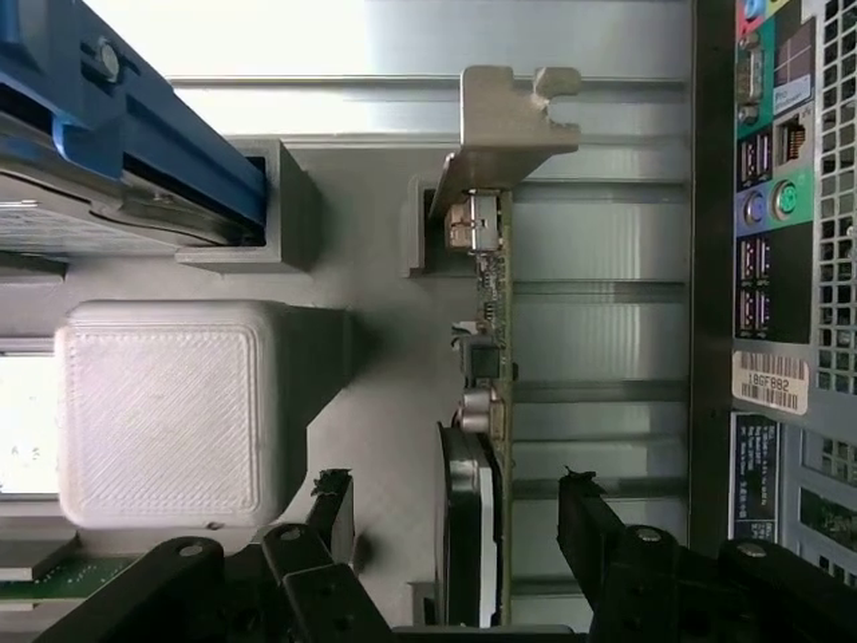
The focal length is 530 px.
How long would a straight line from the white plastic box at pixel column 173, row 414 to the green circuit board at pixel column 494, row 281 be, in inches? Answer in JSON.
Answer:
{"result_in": 3.4}
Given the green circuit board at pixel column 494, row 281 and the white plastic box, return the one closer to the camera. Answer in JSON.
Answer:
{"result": "white plastic box"}
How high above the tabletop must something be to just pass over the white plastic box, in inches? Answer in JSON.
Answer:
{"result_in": 5.6}
